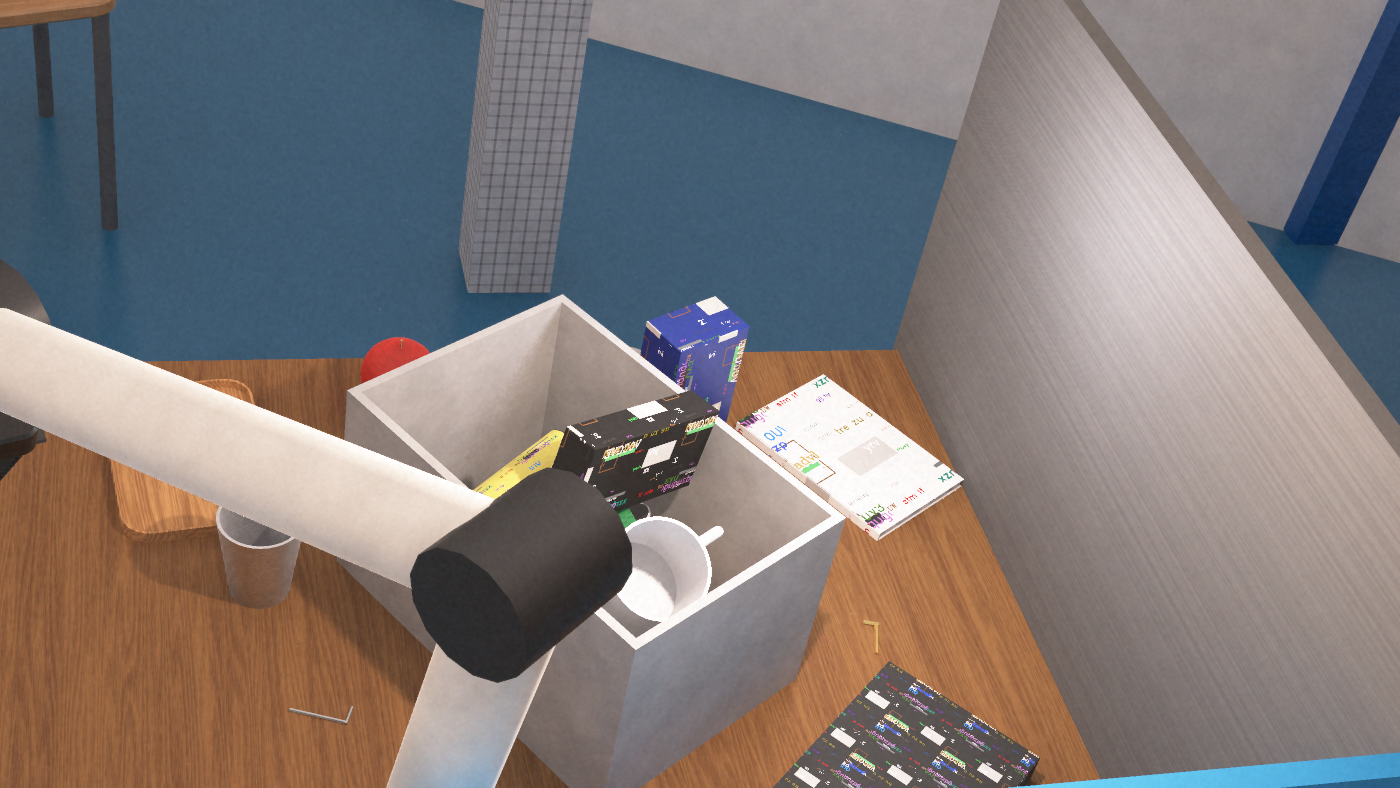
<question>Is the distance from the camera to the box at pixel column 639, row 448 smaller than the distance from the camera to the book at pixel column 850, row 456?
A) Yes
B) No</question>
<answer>A)</answer>
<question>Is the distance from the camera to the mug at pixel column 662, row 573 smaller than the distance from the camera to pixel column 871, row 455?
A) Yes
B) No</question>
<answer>A)</answer>
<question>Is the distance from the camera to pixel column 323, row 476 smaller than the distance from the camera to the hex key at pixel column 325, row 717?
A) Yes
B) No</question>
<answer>A)</answer>
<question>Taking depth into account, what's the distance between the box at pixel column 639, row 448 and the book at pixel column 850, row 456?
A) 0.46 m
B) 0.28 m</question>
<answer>A)</answer>
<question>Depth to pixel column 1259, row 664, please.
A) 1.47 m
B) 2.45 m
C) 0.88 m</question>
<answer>A)</answer>
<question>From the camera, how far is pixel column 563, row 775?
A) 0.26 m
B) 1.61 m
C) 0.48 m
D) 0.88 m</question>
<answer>B)</answer>
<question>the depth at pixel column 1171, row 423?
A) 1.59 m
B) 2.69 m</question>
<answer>A)</answer>
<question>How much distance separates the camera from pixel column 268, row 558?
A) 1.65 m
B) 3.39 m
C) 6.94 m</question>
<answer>A)</answer>
